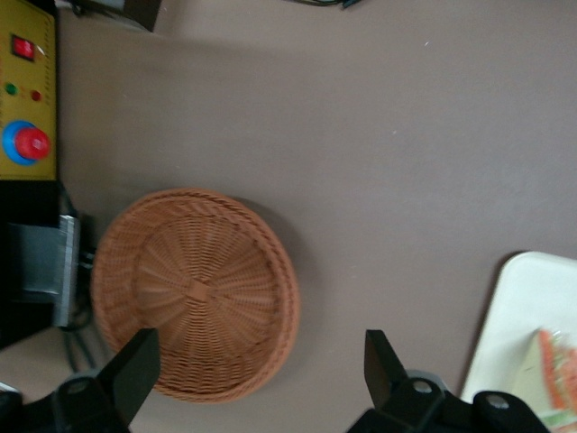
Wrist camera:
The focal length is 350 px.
(1) Depth check: which is nearer the camera, point (x=416, y=65) or point (x=434, y=420)?
Solution: Point (x=434, y=420)
(2) How far off is point (x=25, y=215) from whoever took this picture?
Solution: Around 48.0 cm
(3) From the camera's point of view, is point (x=527, y=17) more than 20 cm away?
Solution: Yes
(4) Need depth of point (x=266, y=297) from the camera.
Solution: Around 48.3 cm
